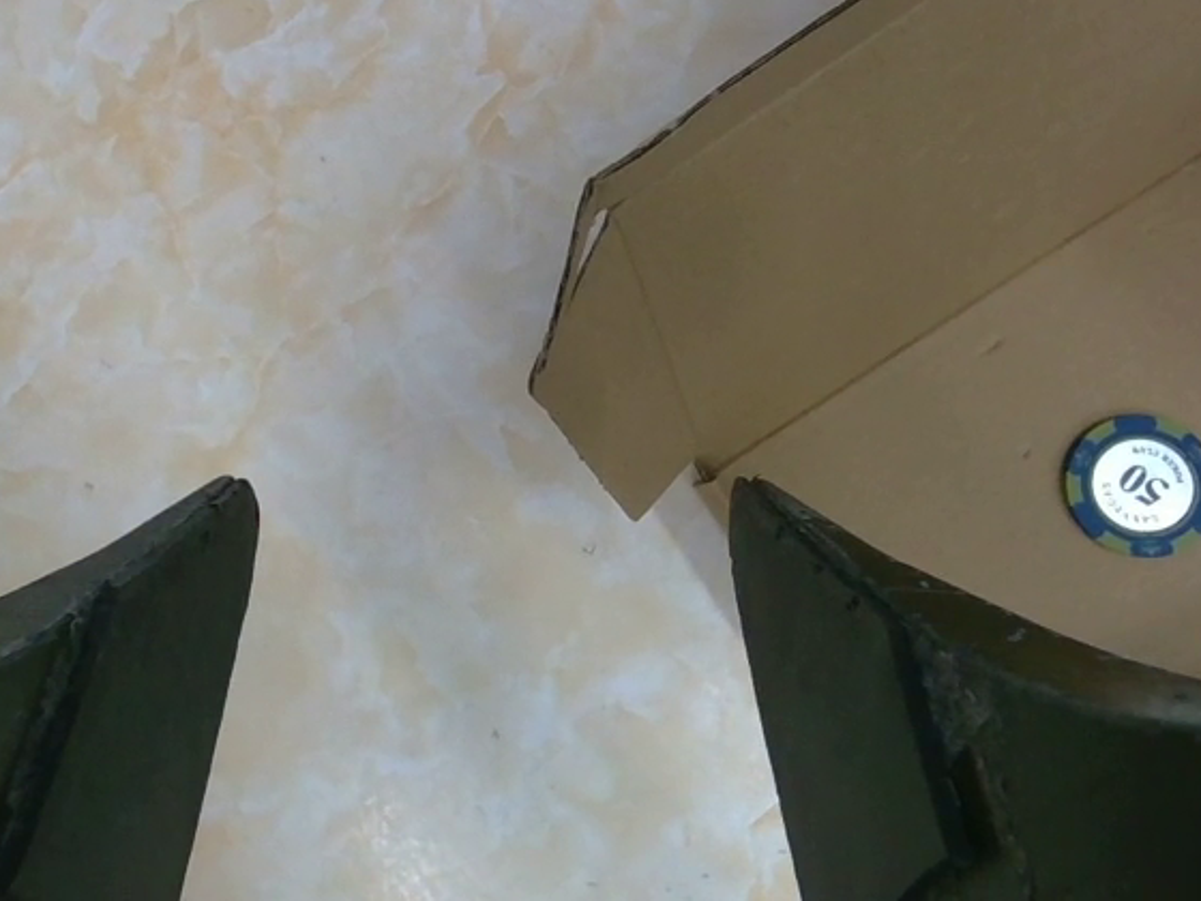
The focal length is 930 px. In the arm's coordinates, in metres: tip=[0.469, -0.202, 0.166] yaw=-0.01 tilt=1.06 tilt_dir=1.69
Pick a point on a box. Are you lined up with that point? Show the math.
Box: at (987, 230)
Going straight down, the gripper lands at: (590, 530)
Offset right in the picture ≈ 0.104 m
Offset up in the picture ≈ 0.070 m
Picture right, in the arm's axes = (cos(yaw), sin(yaw)) = (cos(-0.01), sin(-0.01)) = (1.000, -0.010)
Picture up, in the arm's axes = (-sin(yaw), cos(yaw)) = (0.010, 1.000)
Move = offset right × picture right + offset up × picture up = 0.104 × (1.000, -0.010) + 0.070 × (0.010, 1.000) = (0.105, 0.069) m
Target = tip + move = (0.469, -0.202) + (0.105, 0.069) = (0.574, -0.133) m
Distance to move = √(0.105² + 0.069²) = 0.126 m
Lined up (within 0.02 m)? 0.126 ≥ 0.02, so no
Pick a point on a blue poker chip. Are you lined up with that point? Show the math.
Blue poker chip: at (1139, 481)
Going straight down, the gripper lands at: (590, 530)
Offset right in the picture ≈ 0.155 m
Offset up in the picture ≈ 0.013 m
Picture right, in the arm's axes = (cos(yaw), sin(yaw)) = (cos(-0.01), sin(-0.01)) = (1.000, -0.010)
Picture up, in the arm's axes = (-sin(yaw), cos(yaw)) = (0.010, 1.000)
Move = offset right × picture right + offset up × picture up = 0.155 × (1.000, -0.010) + 0.013 × (0.010, 1.000) = (0.155, 0.011) m
Target = tip + move = (0.469, -0.202) + (0.155, 0.011) = (0.624, -0.191) m
Distance to move = √(0.155² + 0.011²) = 0.155 m
Lined up (within 0.02 m)? 0.155 ≥ 0.02, so no
